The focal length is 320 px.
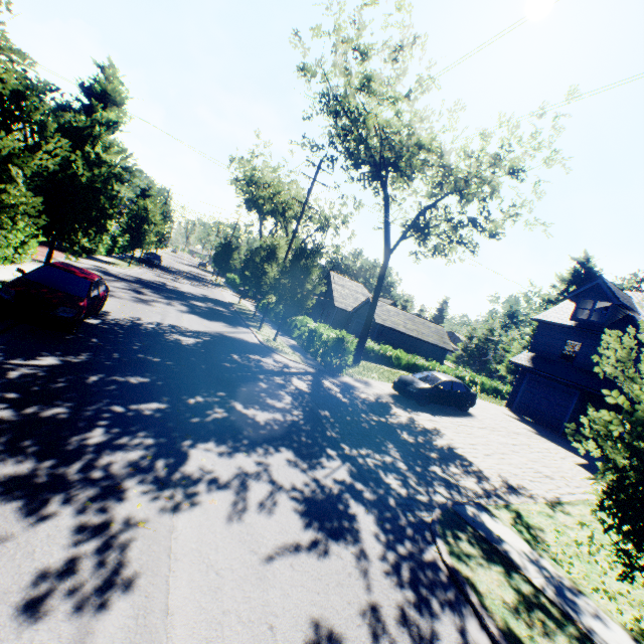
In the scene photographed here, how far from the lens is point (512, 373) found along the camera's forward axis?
173 feet

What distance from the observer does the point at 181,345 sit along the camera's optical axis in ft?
41.6

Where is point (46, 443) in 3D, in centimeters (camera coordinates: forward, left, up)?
(511, 437, -192)

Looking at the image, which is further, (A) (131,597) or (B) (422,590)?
(B) (422,590)

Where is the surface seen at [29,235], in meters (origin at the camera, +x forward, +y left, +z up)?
(14.84, 13.47, 3.96)

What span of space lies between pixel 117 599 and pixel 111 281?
20870 mm

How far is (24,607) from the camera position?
3020 millimetres

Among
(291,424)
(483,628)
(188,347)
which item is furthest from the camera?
(188,347)

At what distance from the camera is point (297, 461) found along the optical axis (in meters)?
7.37

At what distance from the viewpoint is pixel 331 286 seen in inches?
1726

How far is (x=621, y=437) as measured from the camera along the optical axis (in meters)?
4.57

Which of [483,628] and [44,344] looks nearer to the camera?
[483,628]

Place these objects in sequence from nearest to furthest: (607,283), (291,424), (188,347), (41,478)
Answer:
(41,478) < (291,424) < (188,347) < (607,283)

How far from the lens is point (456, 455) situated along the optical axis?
11.6 meters

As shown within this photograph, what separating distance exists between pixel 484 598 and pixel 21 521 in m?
6.67

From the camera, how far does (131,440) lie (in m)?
5.94

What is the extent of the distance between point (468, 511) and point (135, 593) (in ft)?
24.1

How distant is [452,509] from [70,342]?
436 inches

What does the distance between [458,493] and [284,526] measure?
585 centimetres

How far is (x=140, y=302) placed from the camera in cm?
1747

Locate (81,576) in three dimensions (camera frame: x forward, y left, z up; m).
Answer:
(3.45, 2.58, -2.72)

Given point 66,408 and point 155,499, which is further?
point 66,408

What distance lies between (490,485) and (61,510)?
10759 millimetres
